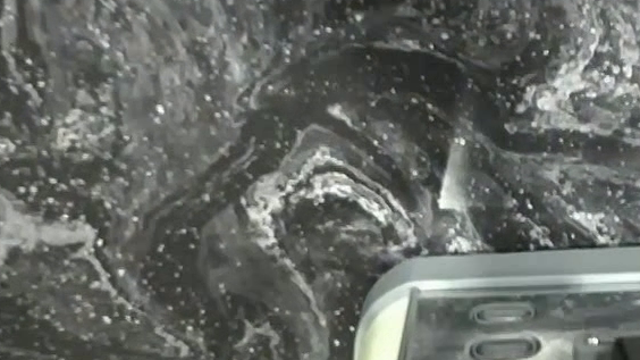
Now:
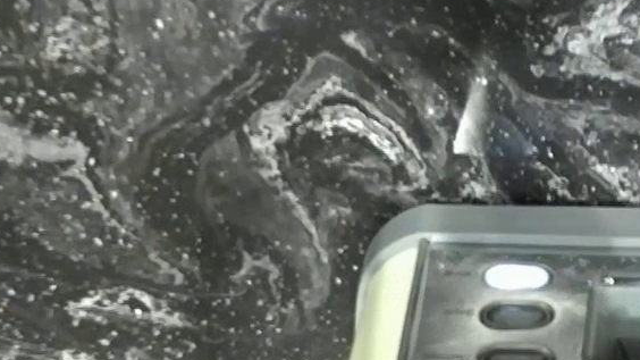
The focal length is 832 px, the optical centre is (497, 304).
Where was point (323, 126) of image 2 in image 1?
[315, 194]
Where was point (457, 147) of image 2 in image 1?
[442, 204]
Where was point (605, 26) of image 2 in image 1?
[569, 83]
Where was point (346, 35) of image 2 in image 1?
[332, 108]
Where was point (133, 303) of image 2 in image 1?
out of view
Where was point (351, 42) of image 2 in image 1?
[336, 114]
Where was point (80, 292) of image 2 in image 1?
out of view
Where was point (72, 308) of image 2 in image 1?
out of view
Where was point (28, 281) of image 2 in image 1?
out of view
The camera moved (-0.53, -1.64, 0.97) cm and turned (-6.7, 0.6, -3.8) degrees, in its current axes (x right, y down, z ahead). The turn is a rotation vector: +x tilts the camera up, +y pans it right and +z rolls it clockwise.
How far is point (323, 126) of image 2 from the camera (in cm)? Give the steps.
Same point in image 1: (315, 194)
Lens distortion: small
With the camera's turn undone = (315, 194) rotated by (6.7, -0.6, 3.8) degrees = (313, 80)
Shift in y = 80 - 126 = -46 px
Pixels from centre = 80 - 304 = -224 px
Depth = (focal length * move down - pixels from centre * move ahead) / shift = (832 * (-1.64) - (-224) * 0.97) / (-46) = (-1364.48 - (-217.28)) / (-46) = -1147.2 / (-46) = 24.9 cm
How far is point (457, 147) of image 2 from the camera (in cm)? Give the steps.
Same point in image 1: (442, 204)
Lens distortion: small
With the camera's turn undone = (442, 204) rotated by (6.7, -0.6, 3.8) degrees = (442, 100)
Shift in y = 100 - 147 = -47 px
Pixels from centre = 100 - 304 = -204 px
Depth = (focal length * move down - pixels from centre * move ahead) / shift = (832 * (-1.64) - (-204) * 0.97) / (-47) = (-1364.48 - (-197.88)) / (-47) = -1166.6 / (-47) = 24.8 cm
